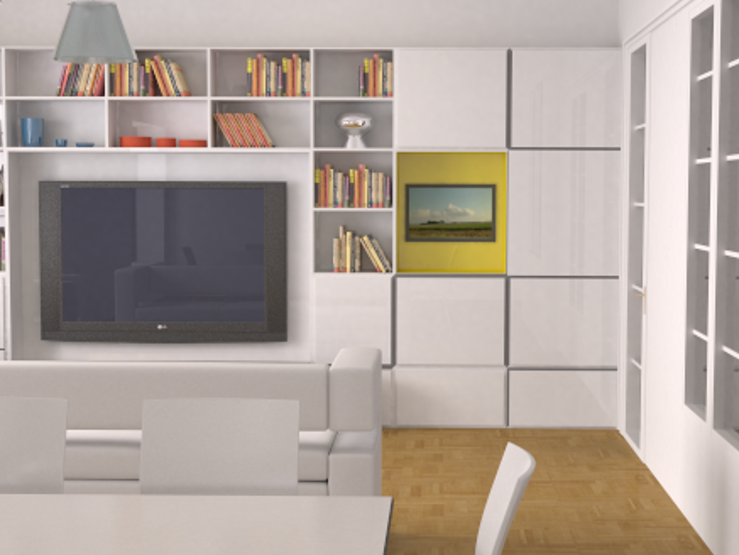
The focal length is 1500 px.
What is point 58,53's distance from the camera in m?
8.02

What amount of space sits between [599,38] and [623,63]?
63cm

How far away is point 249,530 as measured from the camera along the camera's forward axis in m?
3.70

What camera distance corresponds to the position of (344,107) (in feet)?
33.0

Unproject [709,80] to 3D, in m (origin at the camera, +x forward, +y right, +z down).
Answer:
(6.85, 1.56, -0.90)

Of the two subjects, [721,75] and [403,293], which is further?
[403,293]

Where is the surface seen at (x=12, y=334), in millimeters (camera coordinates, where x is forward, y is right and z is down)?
(9999, -2360, 377)

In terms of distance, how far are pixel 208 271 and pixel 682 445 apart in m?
3.93

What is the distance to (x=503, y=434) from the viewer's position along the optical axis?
960cm

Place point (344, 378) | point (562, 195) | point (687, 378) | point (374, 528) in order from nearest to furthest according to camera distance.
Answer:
1. point (374, 528)
2. point (344, 378)
3. point (687, 378)
4. point (562, 195)

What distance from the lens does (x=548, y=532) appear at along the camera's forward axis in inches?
269

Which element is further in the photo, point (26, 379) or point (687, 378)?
point (687, 378)

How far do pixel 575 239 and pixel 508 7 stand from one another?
5.38ft

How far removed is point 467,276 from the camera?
9791mm

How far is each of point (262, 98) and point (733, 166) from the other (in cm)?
421

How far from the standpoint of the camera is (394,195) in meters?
9.79

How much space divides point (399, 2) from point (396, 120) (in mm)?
886

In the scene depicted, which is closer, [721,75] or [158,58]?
[721,75]

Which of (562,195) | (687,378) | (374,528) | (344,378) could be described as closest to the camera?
(374,528)

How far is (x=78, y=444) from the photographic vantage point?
613cm

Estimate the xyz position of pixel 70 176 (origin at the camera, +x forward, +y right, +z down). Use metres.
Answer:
(10.16, -2.01, -0.68)

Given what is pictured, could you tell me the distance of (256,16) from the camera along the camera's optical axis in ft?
33.2

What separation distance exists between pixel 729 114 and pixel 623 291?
128 inches
